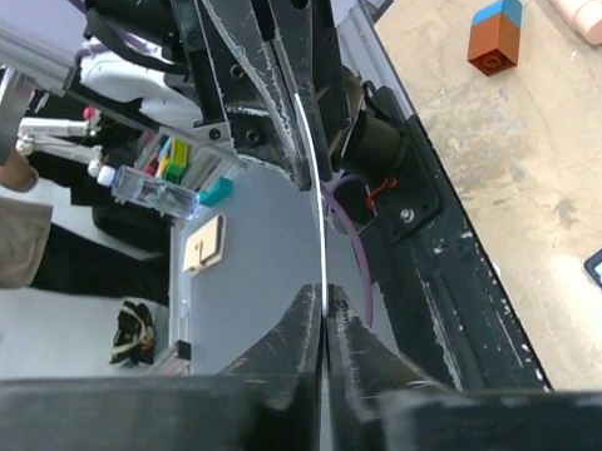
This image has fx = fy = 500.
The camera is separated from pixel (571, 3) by 0.364 m.
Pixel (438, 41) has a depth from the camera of 0.528 m.
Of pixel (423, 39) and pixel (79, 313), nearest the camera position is pixel (423, 39).
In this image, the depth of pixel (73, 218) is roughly 2.892 m.
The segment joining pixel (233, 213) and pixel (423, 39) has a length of 0.405 m.
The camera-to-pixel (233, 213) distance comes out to 0.809 m.
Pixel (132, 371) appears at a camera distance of 2.584 m.
